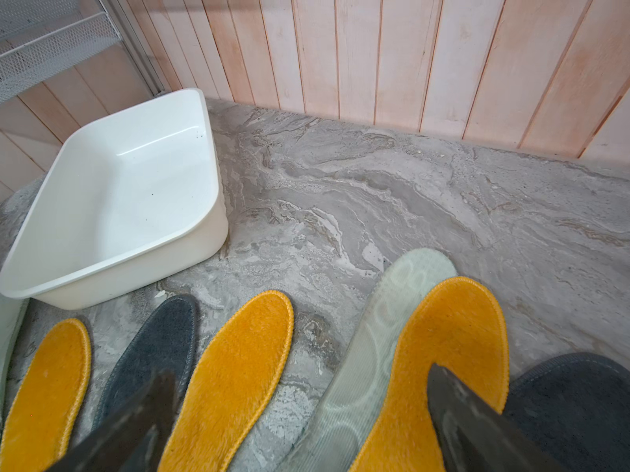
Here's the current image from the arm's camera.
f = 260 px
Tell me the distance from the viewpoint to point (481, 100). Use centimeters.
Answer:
37.6
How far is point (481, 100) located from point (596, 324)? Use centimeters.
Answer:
28.5
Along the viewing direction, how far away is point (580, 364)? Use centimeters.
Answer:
21.2
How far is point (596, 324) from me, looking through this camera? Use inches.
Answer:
9.1
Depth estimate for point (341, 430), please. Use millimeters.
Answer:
214
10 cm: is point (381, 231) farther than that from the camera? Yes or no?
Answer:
Yes
